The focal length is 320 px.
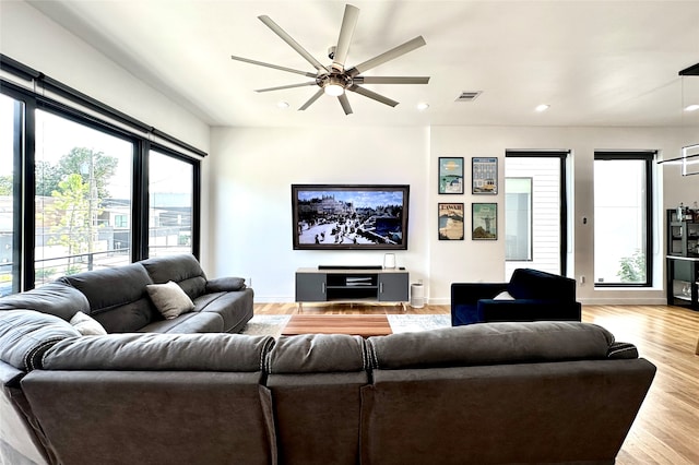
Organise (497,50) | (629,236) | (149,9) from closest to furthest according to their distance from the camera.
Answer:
(149,9), (497,50), (629,236)

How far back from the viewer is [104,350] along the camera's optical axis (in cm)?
108

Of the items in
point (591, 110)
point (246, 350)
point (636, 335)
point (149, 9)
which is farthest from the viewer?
point (591, 110)

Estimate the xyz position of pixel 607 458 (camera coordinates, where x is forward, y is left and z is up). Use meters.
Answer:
(1.26, -1.01, -0.89)

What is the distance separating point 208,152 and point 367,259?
3.15 meters

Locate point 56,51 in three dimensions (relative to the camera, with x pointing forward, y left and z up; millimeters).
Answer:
(2543, 2318, 1429)

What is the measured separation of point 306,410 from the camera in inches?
42.2

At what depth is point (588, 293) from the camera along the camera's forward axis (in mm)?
5277

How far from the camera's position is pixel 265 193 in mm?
5324

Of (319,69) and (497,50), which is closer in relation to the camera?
(319,69)

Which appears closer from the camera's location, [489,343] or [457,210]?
[489,343]

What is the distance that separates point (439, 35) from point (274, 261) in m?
3.95

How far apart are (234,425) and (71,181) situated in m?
2.98

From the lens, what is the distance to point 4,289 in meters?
2.26

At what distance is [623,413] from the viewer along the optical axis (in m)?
1.18

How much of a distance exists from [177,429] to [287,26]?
8.99 ft

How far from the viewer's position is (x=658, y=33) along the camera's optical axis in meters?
2.62

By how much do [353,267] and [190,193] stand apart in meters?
2.78

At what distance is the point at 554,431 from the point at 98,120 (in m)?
4.02

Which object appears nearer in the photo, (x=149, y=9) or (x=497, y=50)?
(x=149, y=9)

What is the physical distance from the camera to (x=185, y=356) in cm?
108

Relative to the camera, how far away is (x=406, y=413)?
3.58ft

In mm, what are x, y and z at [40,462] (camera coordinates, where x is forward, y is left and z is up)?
(1188, 1140, -849)
